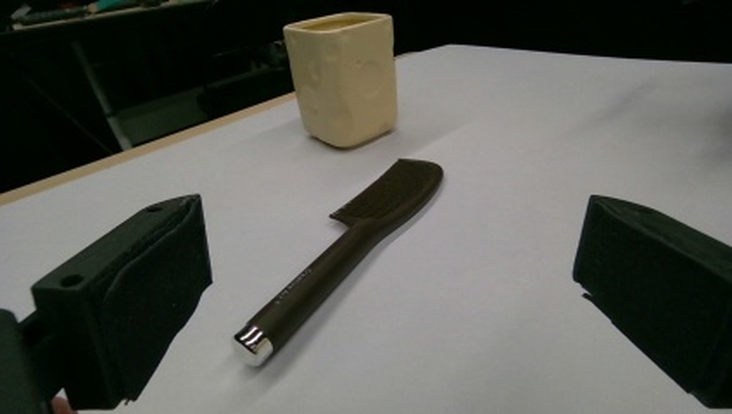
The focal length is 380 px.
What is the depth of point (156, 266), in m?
0.072
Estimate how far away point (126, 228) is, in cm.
7.4
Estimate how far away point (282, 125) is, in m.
0.446
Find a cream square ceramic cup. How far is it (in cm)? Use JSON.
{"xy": [339, 45], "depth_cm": 30.8}
